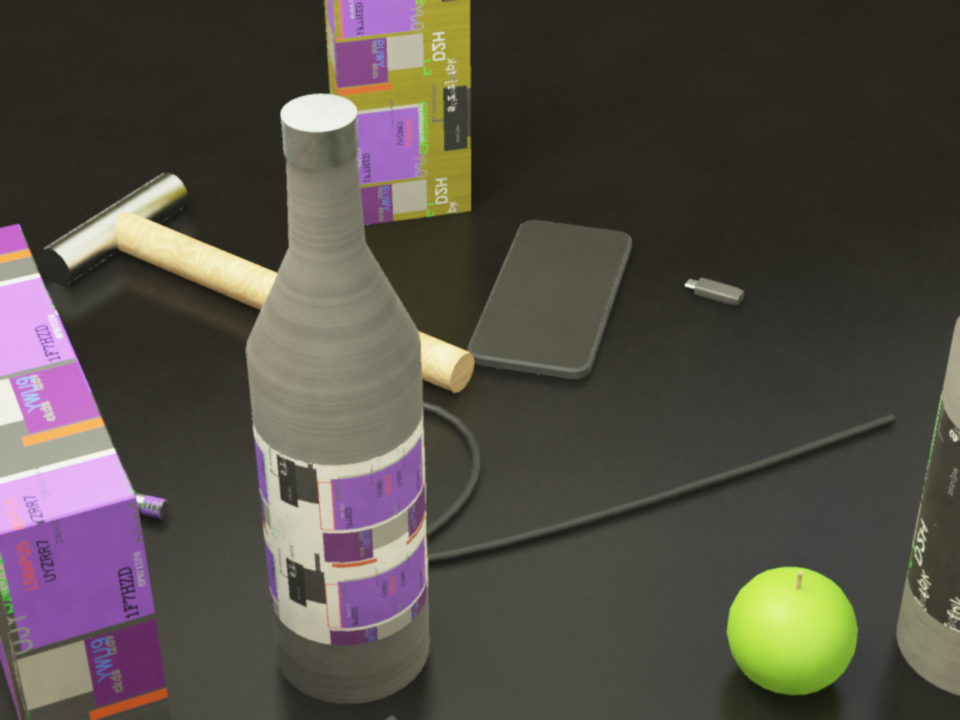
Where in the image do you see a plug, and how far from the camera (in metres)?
(716, 291), 1.129 metres

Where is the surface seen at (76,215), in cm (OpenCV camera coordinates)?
(-27.1, -9.7, 121.4)

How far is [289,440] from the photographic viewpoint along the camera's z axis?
77.4 centimetres

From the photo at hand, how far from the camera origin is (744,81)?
4.467 ft

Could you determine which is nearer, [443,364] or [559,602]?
[559,602]

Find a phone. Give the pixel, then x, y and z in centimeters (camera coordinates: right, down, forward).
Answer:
[551, 300], at (4.4, -3.7, 112.0)

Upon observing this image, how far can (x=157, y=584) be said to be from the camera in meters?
0.93

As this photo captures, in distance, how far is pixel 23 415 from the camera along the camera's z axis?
2.429 feet

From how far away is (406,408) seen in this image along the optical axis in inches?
30.71

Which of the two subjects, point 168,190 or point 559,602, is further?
point 168,190

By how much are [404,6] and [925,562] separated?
1.587ft

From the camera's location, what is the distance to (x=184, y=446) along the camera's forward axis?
102.1cm

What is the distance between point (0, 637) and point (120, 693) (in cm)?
9.5

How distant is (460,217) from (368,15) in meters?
0.16

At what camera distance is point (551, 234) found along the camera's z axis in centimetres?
117.9

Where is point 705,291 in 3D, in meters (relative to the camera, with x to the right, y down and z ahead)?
(0.141, -0.043, 1.132)

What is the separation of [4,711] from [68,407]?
19.9 centimetres

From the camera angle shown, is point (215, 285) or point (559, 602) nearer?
point (559, 602)

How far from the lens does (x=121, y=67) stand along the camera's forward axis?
1.38 metres
